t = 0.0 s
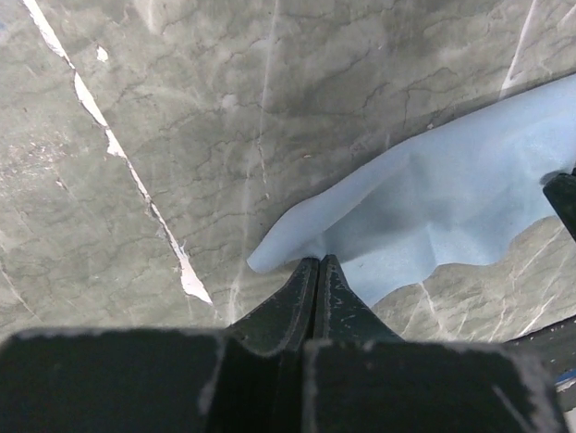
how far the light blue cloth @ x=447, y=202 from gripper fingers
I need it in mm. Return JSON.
{"result_mm": 51}
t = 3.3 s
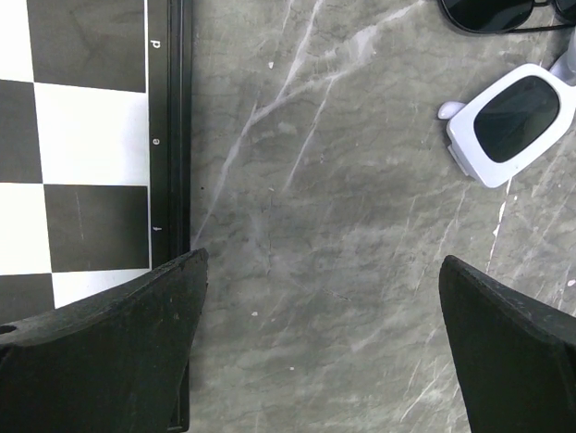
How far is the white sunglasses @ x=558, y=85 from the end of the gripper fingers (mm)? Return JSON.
{"result_mm": 159}
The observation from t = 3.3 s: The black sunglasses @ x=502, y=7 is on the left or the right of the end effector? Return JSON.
{"result": "right"}
